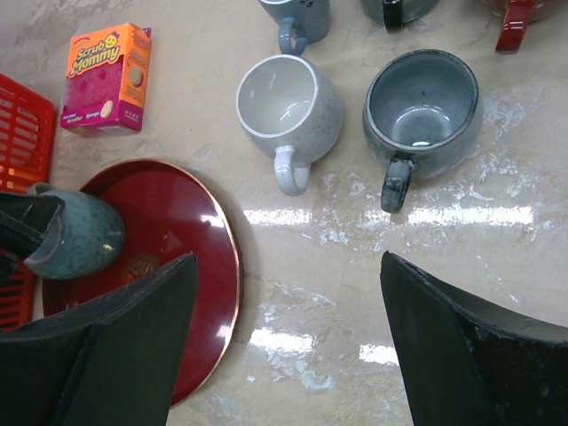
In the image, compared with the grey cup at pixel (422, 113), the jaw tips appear lower.
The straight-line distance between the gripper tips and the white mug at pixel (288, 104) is 10.6 inches.
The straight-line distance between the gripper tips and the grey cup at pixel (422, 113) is 9.9 inches.
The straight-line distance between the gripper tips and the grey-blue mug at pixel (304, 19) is 11.2 inches.
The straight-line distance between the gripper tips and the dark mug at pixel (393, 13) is 9.9 inches.
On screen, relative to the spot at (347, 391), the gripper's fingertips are higher.
